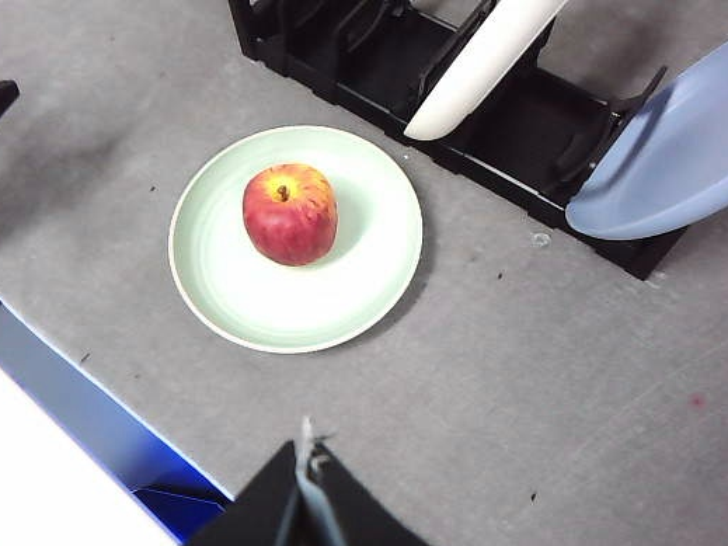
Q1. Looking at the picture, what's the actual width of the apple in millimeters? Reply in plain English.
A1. The span of the apple from edge to edge is 67 mm.

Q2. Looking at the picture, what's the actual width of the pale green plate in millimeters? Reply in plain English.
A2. The span of the pale green plate from edge to edge is 197 mm.

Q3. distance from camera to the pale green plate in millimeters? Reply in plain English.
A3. From the look of it, the pale green plate is 495 mm from the camera.

